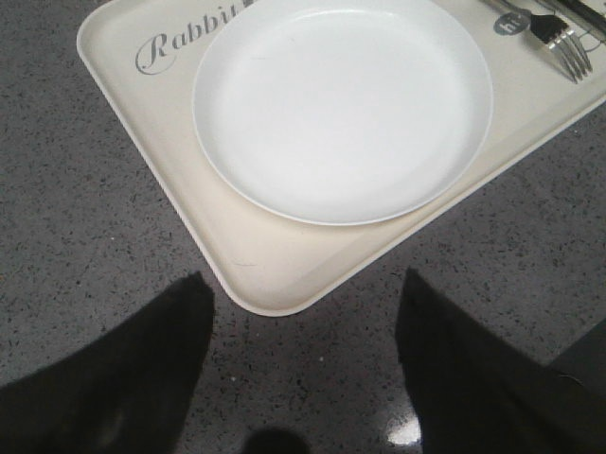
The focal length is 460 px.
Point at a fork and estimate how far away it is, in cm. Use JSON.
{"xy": [547, 27], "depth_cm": 31.0}
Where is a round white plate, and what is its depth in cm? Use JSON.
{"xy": [342, 111], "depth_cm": 30.2}
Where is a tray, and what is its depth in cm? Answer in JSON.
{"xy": [276, 264], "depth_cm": 26.4}
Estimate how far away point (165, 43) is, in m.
0.337
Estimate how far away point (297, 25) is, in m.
0.333
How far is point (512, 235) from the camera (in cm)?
26.2
